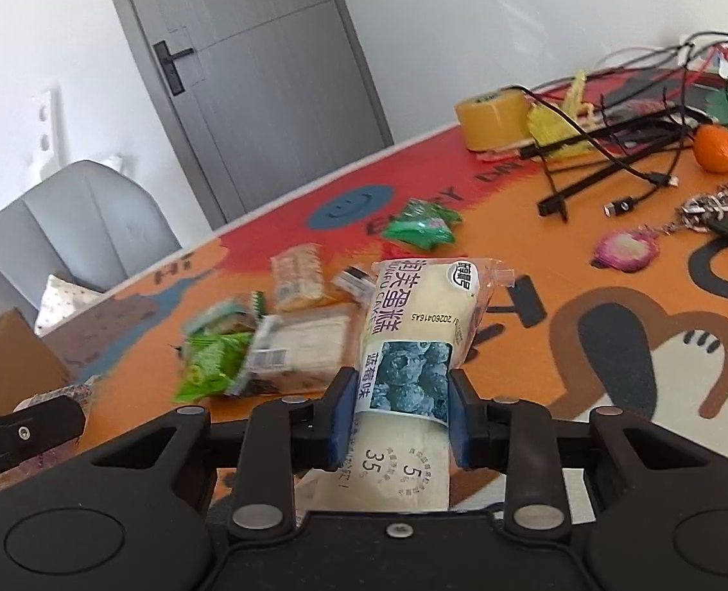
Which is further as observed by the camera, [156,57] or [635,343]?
[156,57]

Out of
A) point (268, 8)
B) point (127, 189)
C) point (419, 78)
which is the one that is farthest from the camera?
point (268, 8)

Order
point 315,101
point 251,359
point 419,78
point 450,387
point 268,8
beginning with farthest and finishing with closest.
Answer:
point 315,101
point 268,8
point 419,78
point 251,359
point 450,387

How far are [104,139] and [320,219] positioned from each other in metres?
1.570

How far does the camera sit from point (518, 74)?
0.959 m

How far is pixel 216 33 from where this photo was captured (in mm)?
1574

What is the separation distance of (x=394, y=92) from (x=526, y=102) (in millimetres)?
1358

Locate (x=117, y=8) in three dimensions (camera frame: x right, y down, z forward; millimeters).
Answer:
(-956, -1053, 1394)

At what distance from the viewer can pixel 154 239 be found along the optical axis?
91.2 cm

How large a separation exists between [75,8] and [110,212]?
1.157 m

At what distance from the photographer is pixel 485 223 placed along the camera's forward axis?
1.159ft

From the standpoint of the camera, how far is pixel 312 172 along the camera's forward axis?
1.952m

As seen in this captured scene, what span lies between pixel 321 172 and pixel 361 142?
0.213m

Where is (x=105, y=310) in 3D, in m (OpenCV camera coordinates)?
(-0.296, 0.021, 0.492)

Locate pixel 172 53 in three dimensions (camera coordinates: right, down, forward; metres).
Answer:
(-0.746, -0.899, 1.552)

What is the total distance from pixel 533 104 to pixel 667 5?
14.60 inches

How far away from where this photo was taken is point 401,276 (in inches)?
6.22

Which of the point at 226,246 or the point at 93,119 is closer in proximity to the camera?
the point at 226,246

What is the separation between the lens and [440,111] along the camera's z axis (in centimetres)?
142.8

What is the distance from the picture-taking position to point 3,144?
1440mm

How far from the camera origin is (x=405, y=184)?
0.477 m

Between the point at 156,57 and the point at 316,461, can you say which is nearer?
the point at 316,461

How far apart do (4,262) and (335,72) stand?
1470mm
